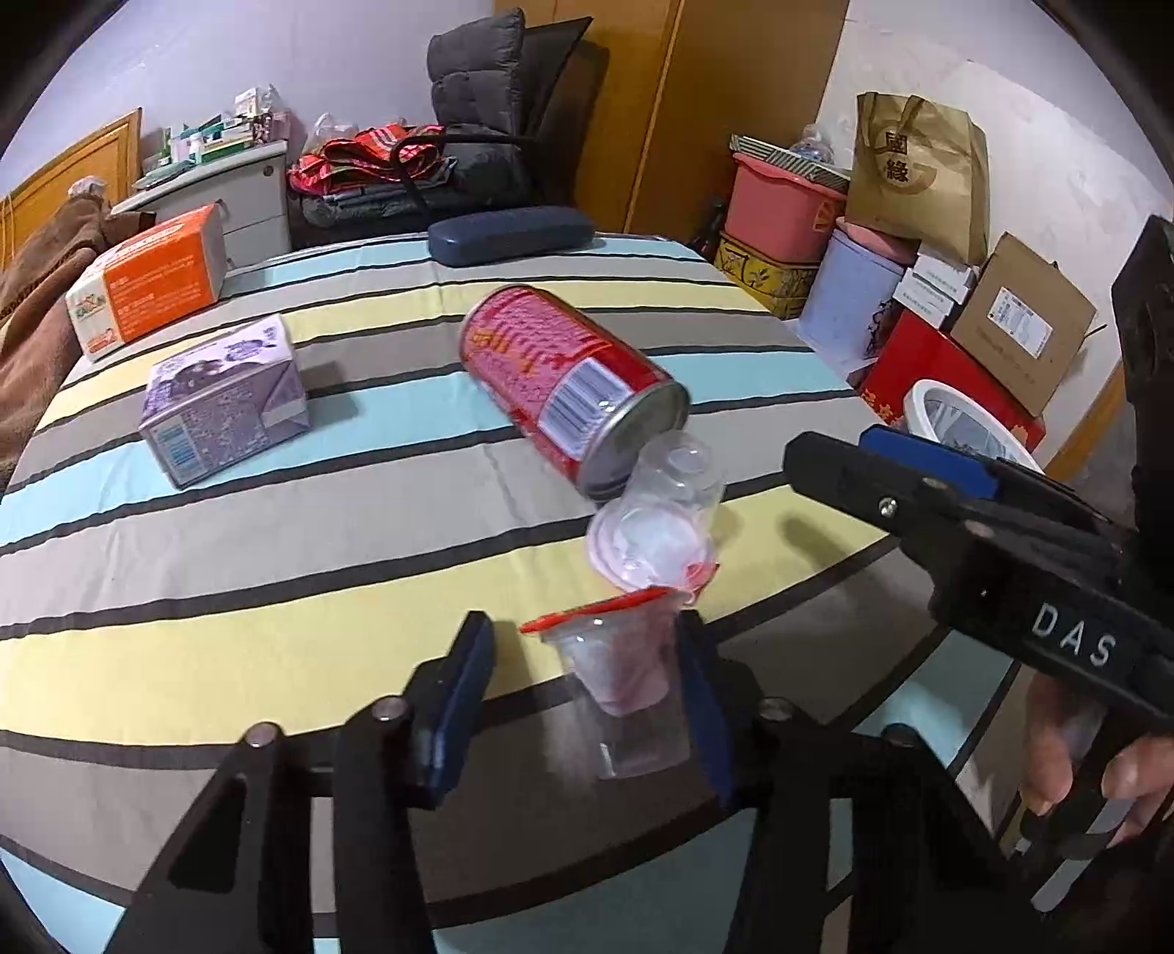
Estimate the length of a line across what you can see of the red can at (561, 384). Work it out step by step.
Actual size ≈ 4.5 cm
Endpoints: (521, 430), (610, 332)
Size in the image = √((610 − 521)² + (430 − 332)²) = 132 px
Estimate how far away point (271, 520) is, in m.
0.133
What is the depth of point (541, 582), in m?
0.139
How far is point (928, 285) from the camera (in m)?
0.586
